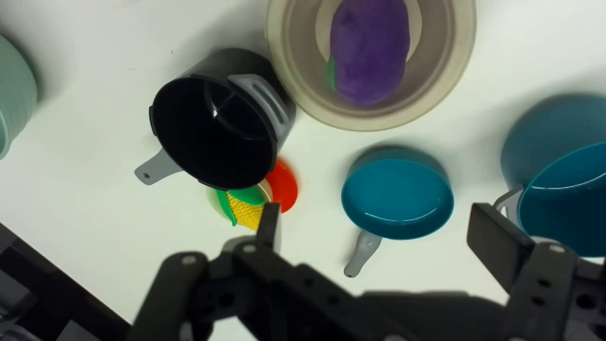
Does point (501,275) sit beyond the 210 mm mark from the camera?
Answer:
No.
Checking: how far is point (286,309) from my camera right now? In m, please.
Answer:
Looks like 0.092 m.
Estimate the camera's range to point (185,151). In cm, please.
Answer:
About 33.8 cm.
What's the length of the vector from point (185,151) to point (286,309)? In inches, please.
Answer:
It's about 10.9 in.
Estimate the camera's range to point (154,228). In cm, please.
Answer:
The camera is 53.9 cm from point (154,228).
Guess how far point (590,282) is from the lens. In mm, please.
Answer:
Roughly 110 mm.
